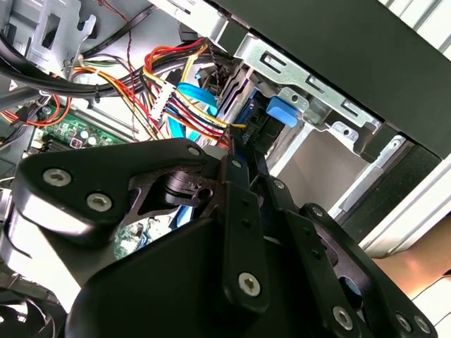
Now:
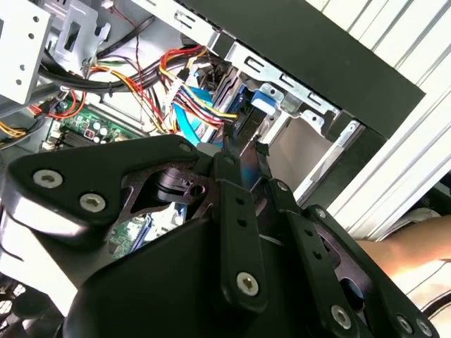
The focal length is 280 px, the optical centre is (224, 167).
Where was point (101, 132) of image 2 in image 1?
[90, 141]
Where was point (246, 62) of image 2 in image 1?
[263, 59]
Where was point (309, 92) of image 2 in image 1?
[344, 99]
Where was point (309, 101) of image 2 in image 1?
[343, 110]
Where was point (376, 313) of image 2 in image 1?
on the gripper
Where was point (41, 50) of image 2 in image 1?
out of view
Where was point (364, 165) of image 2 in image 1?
[409, 191]
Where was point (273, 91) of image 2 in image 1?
[295, 98]
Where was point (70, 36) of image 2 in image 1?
[51, 31]
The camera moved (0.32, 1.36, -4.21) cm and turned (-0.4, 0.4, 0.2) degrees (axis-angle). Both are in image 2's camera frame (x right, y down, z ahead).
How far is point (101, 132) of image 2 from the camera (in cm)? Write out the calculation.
In image 1: (90, 141)
Lens distortion: small
Without the rotation = (90, 141) rotated by (0.4, -0.4, -0.2) degrees = (87, 139)
Disparity in x = 87 − 101 = -14 px
Pixels from centre = 87 − 224 = -137 px
Depth = (focal length × move right − pixels from centre × move ahead) ÷ disparity = (280 × 0.32 − (-137) × (-4.21)) ÷ (-14) = (89.6 − 576.77) ÷ (-14) = -487.17 ÷ (-14) = 34.8 cm
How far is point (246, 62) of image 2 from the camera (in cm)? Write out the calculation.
In image 1: (263, 59)
Lens distortion: small
Without the rotation = (263, 59) rotated by (0.4, -0.4, -0.2) degrees = (261, 57)
Disparity in x = 261 − 246 = 15 px
Pixels from centre = 261 − 224 = 37 px
Depth = (focal length × move right − pixels from centre × move ahead) ÷ disparity = (280 × 0.32 − 37 × (-4.21)) ÷ 15 = (89.6 − (-155.77)) ÷ 15 = 245.37 ÷ 15 = 16.4 cm
